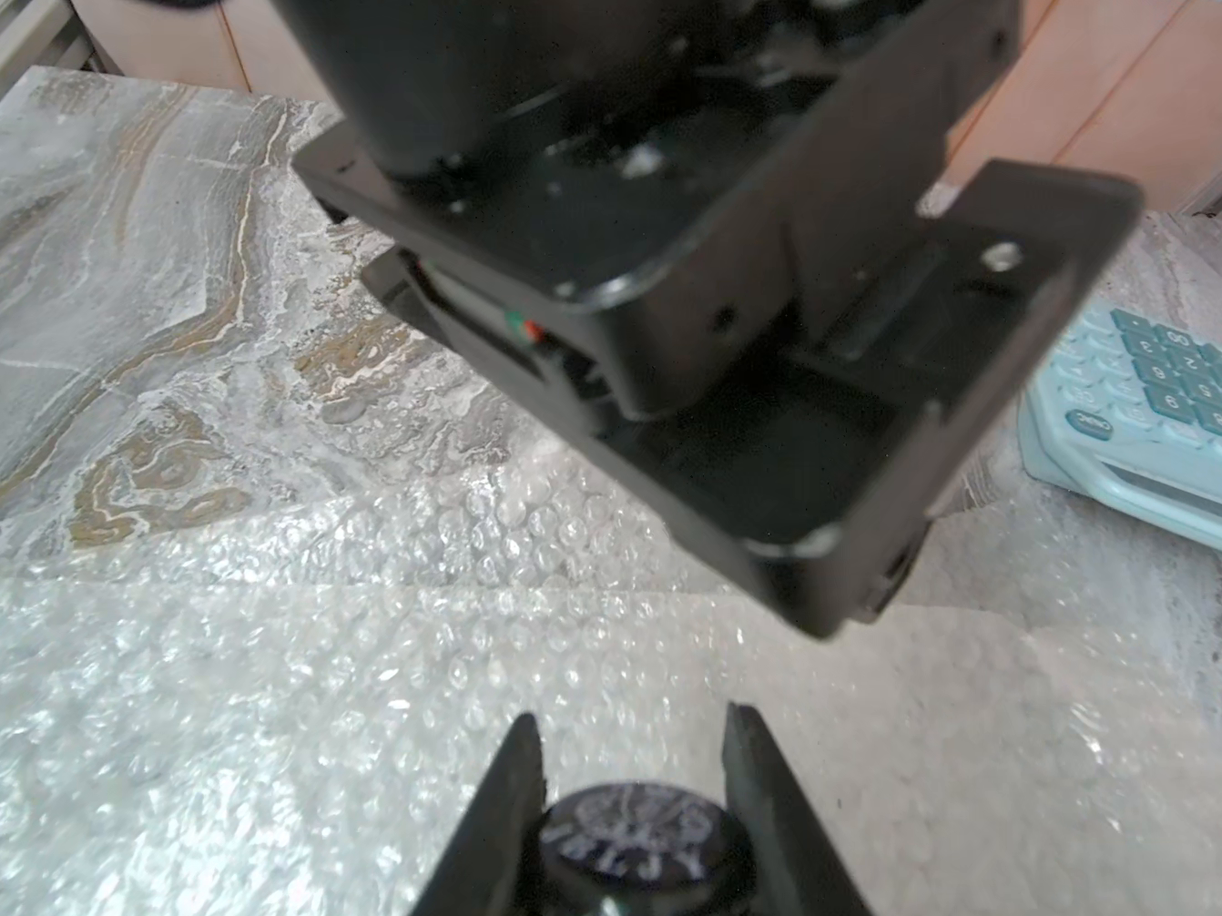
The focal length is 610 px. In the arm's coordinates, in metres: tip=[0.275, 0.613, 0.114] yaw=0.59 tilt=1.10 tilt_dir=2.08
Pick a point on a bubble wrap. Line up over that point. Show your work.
Bubble wrap: pixel (132, 764)
Going straight down, the gripper lands at: (589, 802)
Gap right in the picture: about -0.116 m
Gap up in the picture: about 0.004 m
Picture right, in the arm's axes = (cos(yaw), sin(yaw)) = (cos(0.59), sin(0.59)) = (0.831, 0.556)
Picture up, in the arm's axes = (-sin(yaw), cos(yaw)) = (-0.556, 0.831)
Move = gap right * picture right + gap up * picture up = -0.116 * (0.831, 0.556) + 0.004 * (-0.556, 0.831) = (-0.099, -0.061) m
Goal = tip + move = (0.275, 0.613) + (-0.099, -0.061) = (0.176, 0.552) m
Length of the move = sqrt((-0.099)^2 + (-0.061)^2) = 0.116 m
Lined up to begin with (within 0.02 m)? 0.116 >= 0.02, so no
